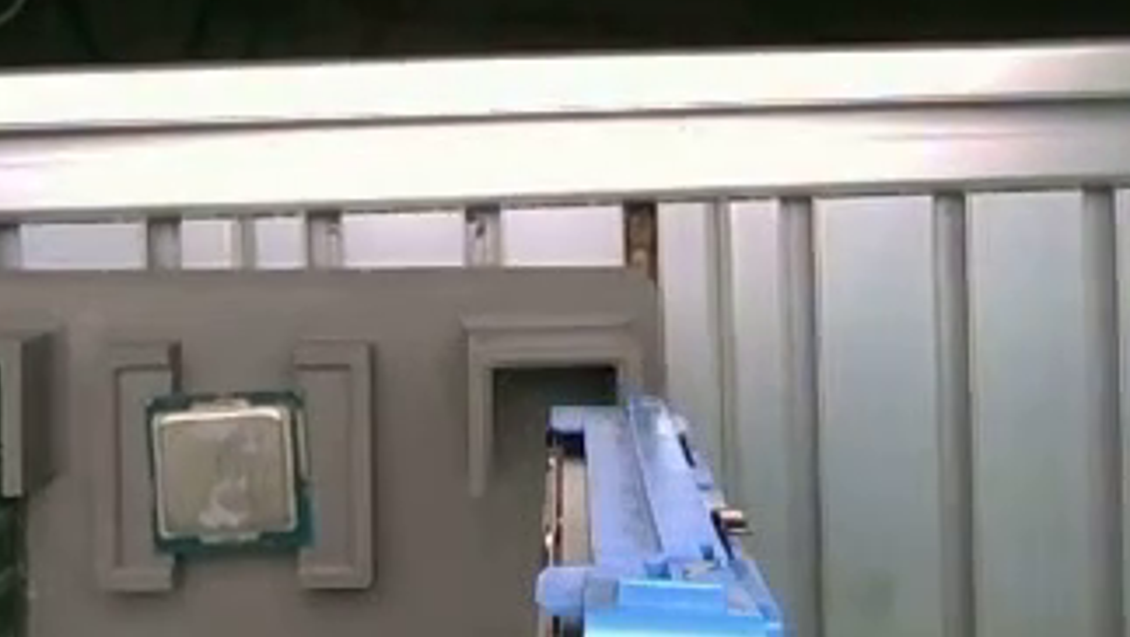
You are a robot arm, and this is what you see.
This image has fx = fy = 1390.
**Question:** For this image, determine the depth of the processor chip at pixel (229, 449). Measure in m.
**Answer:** around 0.327 metres

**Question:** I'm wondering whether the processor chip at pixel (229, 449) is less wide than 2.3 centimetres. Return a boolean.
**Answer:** false

